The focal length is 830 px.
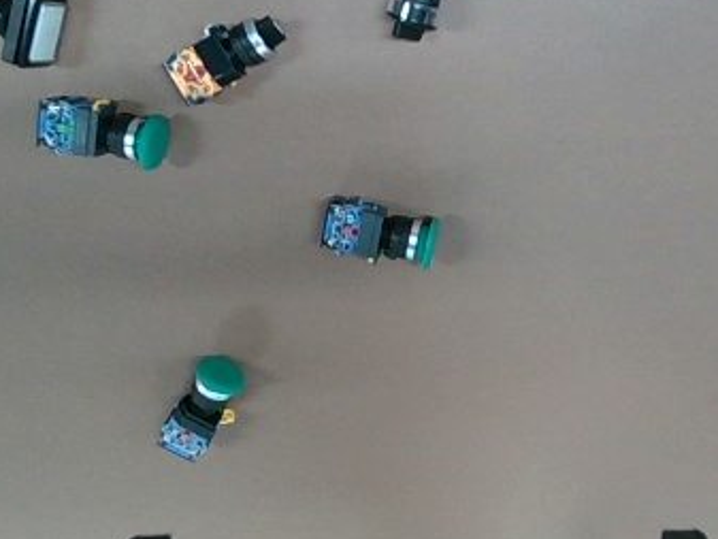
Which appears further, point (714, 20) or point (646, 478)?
point (646, 478)

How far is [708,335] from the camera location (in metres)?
0.60

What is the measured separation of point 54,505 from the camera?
0.72 metres

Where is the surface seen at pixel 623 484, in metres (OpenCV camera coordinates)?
(0.214, 0.175, 0.650)

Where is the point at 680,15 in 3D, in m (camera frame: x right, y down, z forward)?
(0.216, -0.171, 0.525)

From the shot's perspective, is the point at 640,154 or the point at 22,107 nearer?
the point at 640,154

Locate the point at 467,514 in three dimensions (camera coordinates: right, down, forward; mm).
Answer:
(90, 201, 675)

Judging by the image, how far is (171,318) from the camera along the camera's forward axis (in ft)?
2.12

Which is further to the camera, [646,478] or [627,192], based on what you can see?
[646,478]

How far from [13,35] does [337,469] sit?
0.39 metres

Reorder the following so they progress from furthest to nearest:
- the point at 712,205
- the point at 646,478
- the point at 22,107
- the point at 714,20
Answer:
the point at 646,478 → the point at 22,107 → the point at 712,205 → the point at 714,20

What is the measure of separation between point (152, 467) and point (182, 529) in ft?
0.20

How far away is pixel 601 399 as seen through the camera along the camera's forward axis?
2.057 feet

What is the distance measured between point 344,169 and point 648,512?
37.3 centimetres

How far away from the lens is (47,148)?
61.1 centimetres

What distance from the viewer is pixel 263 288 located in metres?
0.63

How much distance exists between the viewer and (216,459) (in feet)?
2.24

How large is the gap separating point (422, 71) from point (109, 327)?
1.002ft

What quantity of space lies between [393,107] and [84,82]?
0.697ft

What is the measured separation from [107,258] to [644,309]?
1.311 ft

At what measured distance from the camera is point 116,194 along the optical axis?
0.62 metres

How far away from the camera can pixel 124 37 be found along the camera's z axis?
57.7 cm

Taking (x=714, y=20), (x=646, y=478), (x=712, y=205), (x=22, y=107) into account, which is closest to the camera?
(x=714, y=20)
